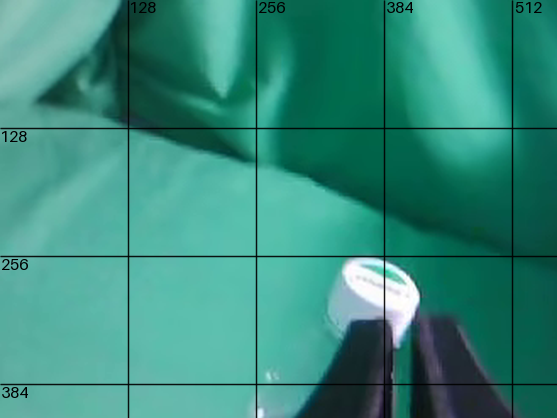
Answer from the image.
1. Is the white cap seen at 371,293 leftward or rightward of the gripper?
left
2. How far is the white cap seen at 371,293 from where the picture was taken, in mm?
300 mm
